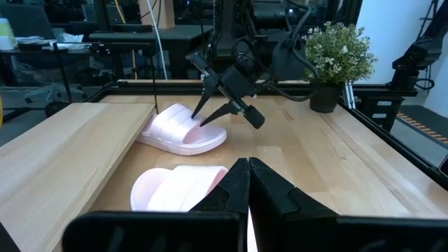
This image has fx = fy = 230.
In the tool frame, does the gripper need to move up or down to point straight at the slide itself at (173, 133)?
Down.
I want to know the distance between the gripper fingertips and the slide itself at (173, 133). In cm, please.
~33.1 cm.
